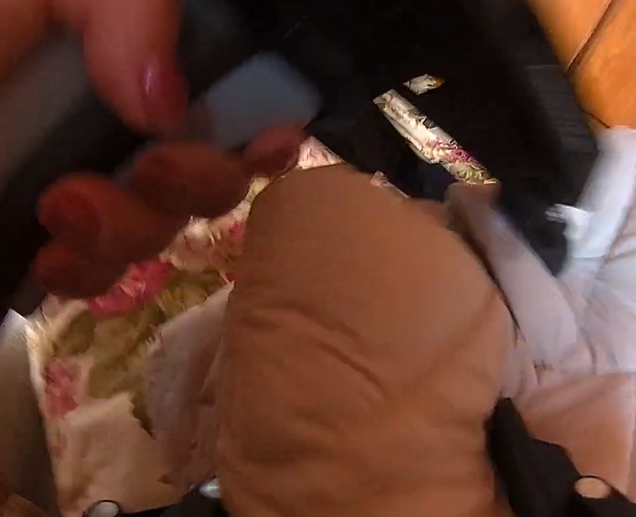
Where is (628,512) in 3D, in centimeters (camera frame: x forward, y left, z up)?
(5.1, -5.8, -4.9)

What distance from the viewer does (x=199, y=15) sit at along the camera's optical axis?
6.0 cm

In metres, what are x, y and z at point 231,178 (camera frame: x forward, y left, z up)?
(0.088, 0.019, 0.018)

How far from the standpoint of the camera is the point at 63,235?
0.242ft

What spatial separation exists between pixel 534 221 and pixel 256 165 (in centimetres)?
8.4

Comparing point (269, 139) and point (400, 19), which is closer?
point (400, 19)

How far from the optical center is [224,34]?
6.4 centimetres

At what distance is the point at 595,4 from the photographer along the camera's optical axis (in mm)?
440

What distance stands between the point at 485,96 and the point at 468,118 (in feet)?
0.039

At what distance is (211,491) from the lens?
0.082 m

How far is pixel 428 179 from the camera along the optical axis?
0.530 ft

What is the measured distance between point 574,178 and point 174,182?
82mm

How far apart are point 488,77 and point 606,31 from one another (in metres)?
0.626

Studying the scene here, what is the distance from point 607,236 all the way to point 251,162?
14.9cm

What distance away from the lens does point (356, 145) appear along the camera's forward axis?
154 millimetres

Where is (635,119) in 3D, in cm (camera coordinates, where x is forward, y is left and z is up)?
(43.0, -43.0, 21.6)

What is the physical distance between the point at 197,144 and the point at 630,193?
0.563 ft

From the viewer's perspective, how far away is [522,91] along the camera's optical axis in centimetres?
6.1

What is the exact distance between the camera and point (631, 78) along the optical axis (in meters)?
0.422

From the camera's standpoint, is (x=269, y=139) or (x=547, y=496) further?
(x=269, y=139)
